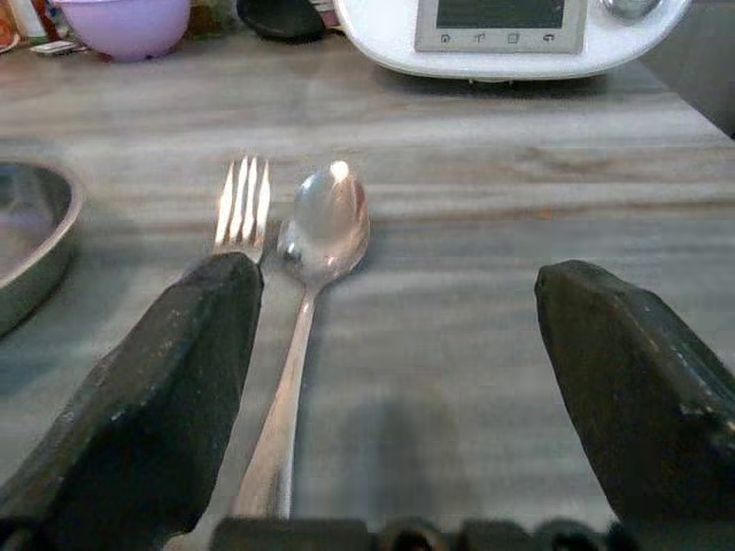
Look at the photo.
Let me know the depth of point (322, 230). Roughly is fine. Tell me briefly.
Point (322, 230) lies at roughly 195 mm from the camera.

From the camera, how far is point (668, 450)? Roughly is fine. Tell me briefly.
The scene depth at point (668, 450) is 62 mm.

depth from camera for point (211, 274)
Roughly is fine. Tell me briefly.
Point (211, 274) is at a depth of 84 mm.

